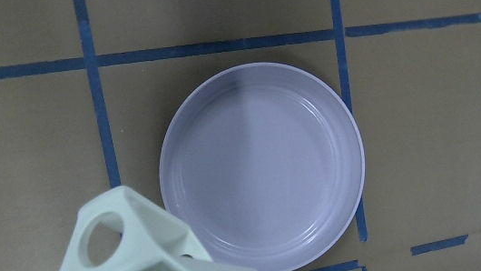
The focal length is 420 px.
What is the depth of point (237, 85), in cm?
38.4
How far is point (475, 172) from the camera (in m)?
0.472
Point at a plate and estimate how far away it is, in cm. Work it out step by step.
Position in the image: (262, 170)
Edge pixels: (194, 90), (336, 241)
Apparent size = √((336 − 194)² + (241 − 90)²) = 207 px
Physical size ≈ 19.8 cm
Distance = focal length × physical size / apparent size = 420 × 19.8 / 207 = 40.2 cm
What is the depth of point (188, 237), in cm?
24.3
